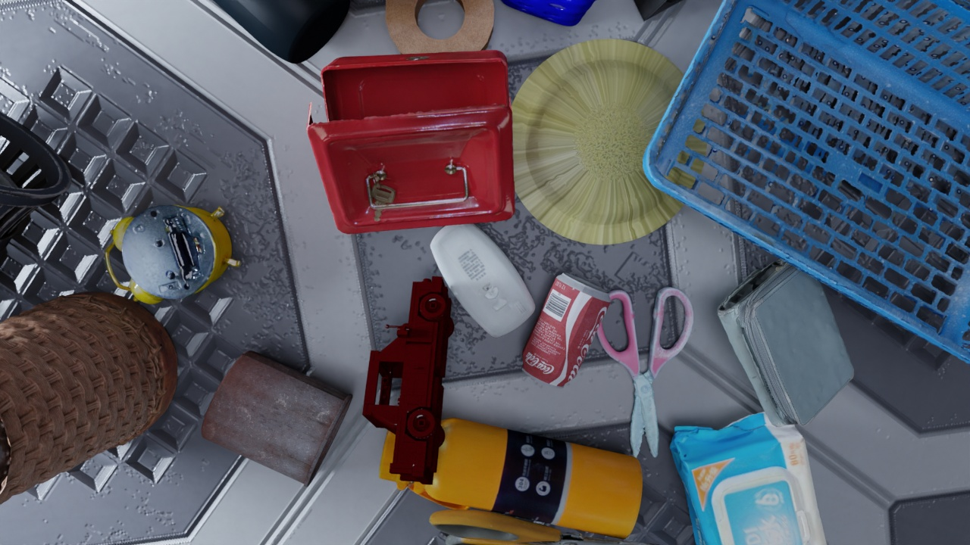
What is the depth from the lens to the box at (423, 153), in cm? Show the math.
Opposite edges: (307, 134), (512, 134)
Physical span parallel to the image plane ~ 17.3 cm
Apparent span = 512 - 307 = 205 px
Focal length ~ 700 px
Depth = focal length * physical span / apparent span = 700 * 17.3 / 205 = 59.1 cm
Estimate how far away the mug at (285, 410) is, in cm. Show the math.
Opposite edges: (217, 388), (333, 441)
Physical span parallel to the image plane ~ 11.7 cm
Apparent span = sqrt((333 - 217)**2 + (441 - 388)**2) = 128 px
Depth = focal length * physical span / apparent span = 700 * 11.7 / 128 = 64.0 cm
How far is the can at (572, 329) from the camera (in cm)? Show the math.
Opposite edges: (586, 283), (541, 380)
Physical span parallel to the image plane ~ 9.8 cm
Apparent span = sqrt((586 - 541)**2 + (380 - 283)**2) = 107 px
Depth = focal length * physical span / apparent span = 700 * 9.8 / 107 = 64.1 cm
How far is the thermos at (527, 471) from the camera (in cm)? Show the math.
Opposite edges: (383, 446), (641, 501)
Physical span parallel to the image plane ~ 24.3 cm
Apparent span = sqrt((641 - 383)**2 + (501 - 446)**2) = 264 px
Depth = focal length * physical span / apparent span = 700 * 24.3 / 264 = 64.4 cm
